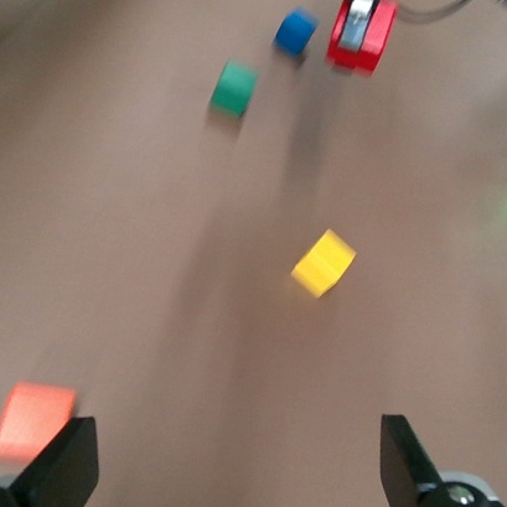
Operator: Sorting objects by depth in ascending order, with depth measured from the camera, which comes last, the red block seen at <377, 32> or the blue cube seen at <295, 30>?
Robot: The blue cube.
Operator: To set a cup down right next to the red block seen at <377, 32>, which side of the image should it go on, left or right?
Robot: Right.
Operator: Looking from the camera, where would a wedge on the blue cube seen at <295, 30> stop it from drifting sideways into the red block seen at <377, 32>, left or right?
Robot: Right.
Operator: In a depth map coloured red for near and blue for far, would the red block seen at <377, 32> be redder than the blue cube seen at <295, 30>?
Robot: Yes.
